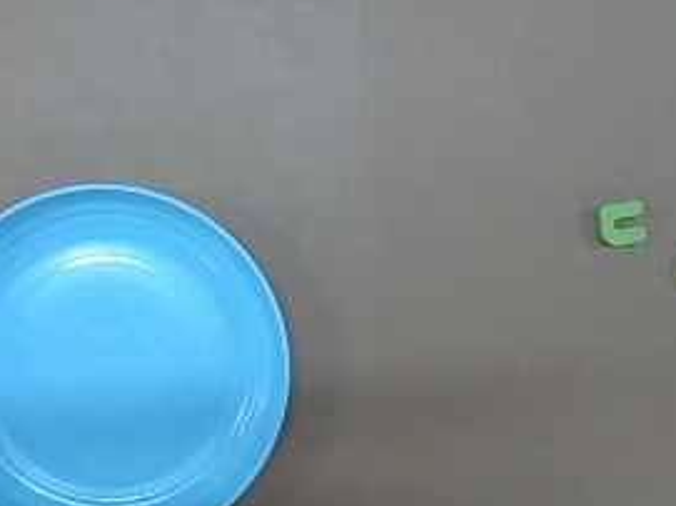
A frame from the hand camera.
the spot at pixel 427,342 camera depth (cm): 54.6
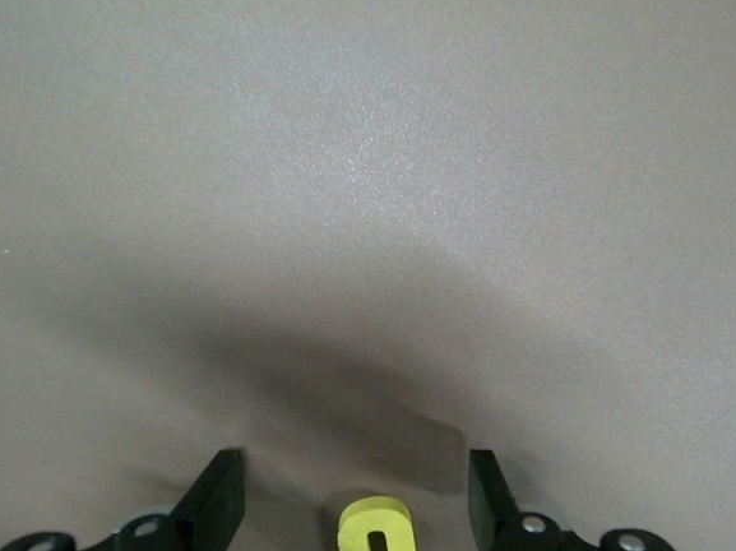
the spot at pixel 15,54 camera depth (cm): 14.6
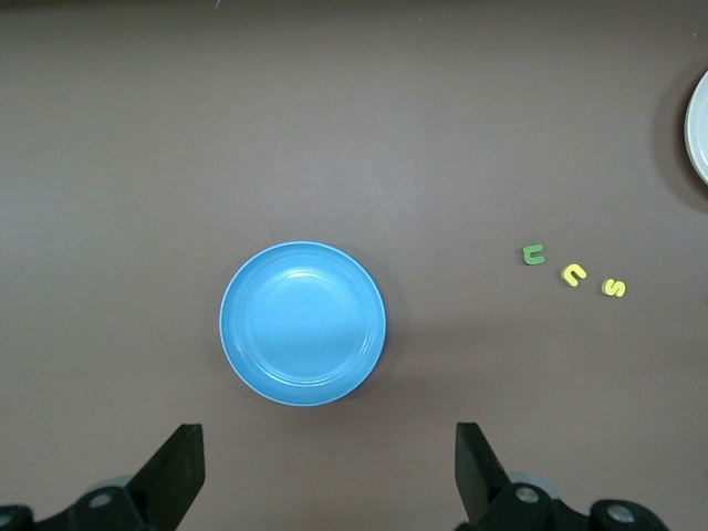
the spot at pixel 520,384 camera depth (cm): 53.3
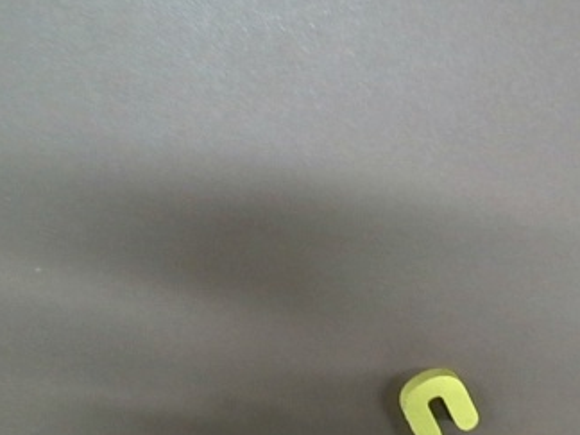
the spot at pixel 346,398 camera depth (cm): 24.2
